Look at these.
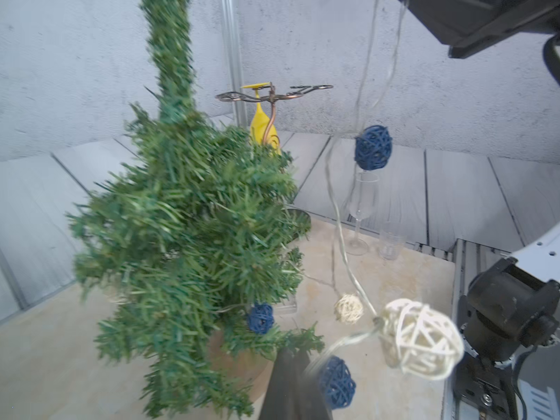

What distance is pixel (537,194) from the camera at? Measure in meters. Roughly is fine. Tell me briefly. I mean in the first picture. In camera coordinates, pixel (537,194) has a depth of 0.49m.
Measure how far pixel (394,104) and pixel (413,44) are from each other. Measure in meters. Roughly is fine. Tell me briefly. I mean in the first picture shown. The distance of pixel (394,104) from pixel (413,44) is about 0.11m.
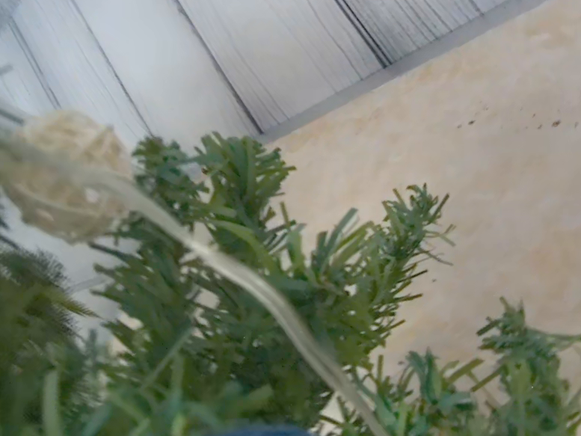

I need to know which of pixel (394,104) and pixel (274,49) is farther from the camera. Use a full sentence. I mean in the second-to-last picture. Between pixel (394,104) and pixel (274,49), the more distant from the lens is pixel (274,49).
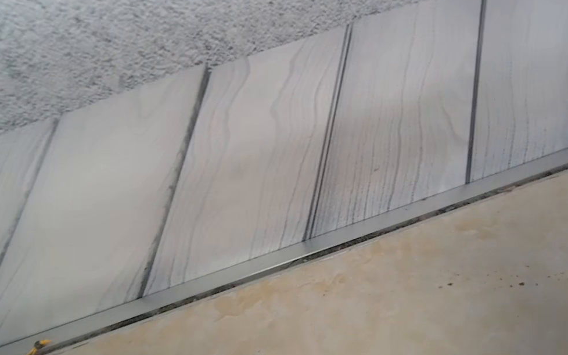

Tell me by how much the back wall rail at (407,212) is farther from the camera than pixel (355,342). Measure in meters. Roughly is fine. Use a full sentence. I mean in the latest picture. The camera's distance to the back wall rail at (407,212) is greater than its distance to pixel (355,342) by 0.11m.
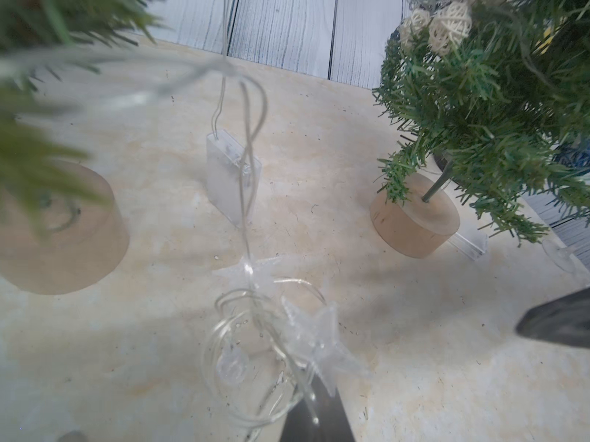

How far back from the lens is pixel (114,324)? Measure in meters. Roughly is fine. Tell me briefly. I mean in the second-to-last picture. Pixel (114,324) has a depth from the camera of 0.43m.
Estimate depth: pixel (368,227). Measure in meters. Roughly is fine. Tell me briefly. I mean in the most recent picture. The scene depth at pixel (368,227) is 0.32m.
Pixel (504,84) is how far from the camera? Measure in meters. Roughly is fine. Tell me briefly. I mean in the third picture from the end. Pixel (504,84) lies at roughly 0.37m from the camera.
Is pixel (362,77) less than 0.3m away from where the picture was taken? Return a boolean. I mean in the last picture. False
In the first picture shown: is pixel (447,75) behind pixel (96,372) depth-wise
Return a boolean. True
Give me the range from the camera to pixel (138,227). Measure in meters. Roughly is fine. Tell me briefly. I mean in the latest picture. The camera's distance to pixel (138,227) comes out to 0.23m.
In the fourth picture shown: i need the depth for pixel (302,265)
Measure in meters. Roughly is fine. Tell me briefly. From the lens, pixel (302,265) is about 0.26m away.
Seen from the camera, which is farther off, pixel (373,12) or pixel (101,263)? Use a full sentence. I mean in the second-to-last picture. Of pixel (373,12) and pixel (101,263), the one with the larger depth is pixel (101,263).
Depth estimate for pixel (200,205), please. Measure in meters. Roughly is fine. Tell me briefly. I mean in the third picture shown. Measured from the camera, pixel (200,205) is 0.40m away.
